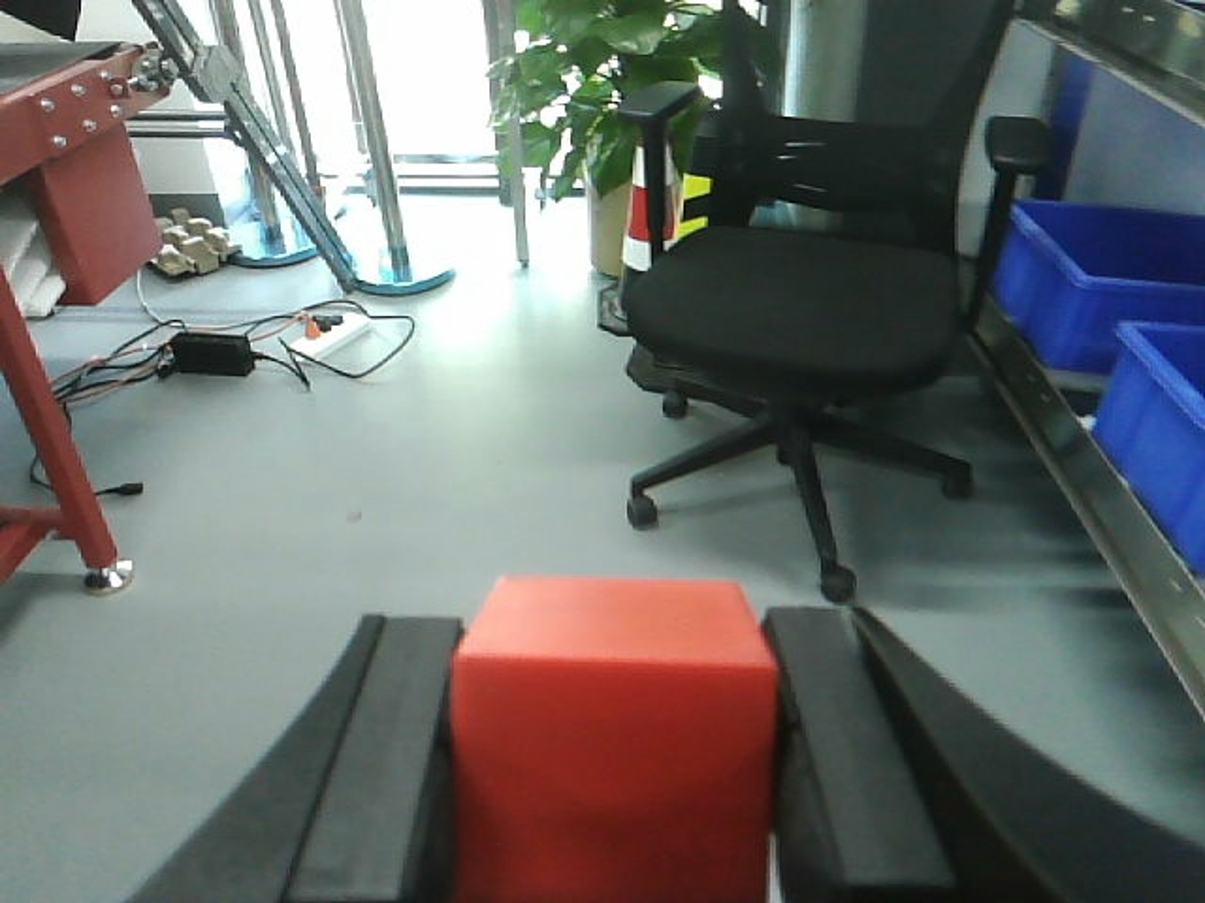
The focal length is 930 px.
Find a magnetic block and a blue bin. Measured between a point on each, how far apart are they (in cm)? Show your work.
Magnetic block: pixel (612, 700), depth ~ 8.8 cm
Blue bin: pixel (1149, 427), depth ~ 119.0 cm
Difference across the image ~ 69.7 cm
Depth difference = 119.0 - 8.8 = 110.2 cm
Distance = sqrt(difference across the image**2 + depth difference**2) = sqrt(69.7**2 + 110.2**2) = 130.4 cm
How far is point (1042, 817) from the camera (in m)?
0.068
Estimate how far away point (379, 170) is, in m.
2.456
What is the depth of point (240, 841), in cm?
7.1
